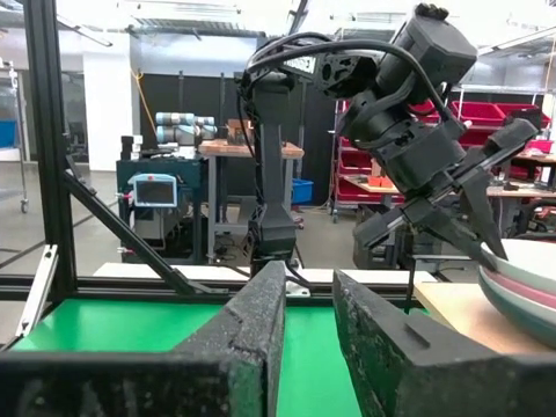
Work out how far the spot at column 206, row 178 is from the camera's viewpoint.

Estimated at 2.56 m.

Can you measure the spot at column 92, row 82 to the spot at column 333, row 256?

The distance is about 3.67 m.

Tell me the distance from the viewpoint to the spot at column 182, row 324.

I'd say 0.57 m.

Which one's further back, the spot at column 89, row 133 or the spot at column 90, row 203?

That's the spot at column 89, row 133.

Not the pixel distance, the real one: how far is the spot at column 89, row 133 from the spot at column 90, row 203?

approx 4.74 m

